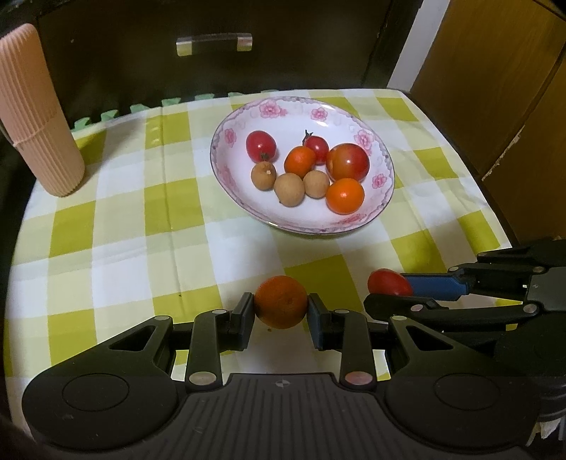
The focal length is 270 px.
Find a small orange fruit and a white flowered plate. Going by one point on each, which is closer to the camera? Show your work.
Small orange fruit: pixel (279, 300), depth ~ 13.9 cm
White flowered plate: pixel (286, 117), depth ~ 28.7 cm
Depths: 13.9 < 28.7
Closer to the camera: small orange fruit
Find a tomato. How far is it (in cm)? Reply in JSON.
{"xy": [346, 160], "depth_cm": 23.1}
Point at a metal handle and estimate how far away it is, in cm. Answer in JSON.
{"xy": [209, 42], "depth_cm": 23.4}
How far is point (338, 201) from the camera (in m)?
0.224
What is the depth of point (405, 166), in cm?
30.0
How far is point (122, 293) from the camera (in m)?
0.185
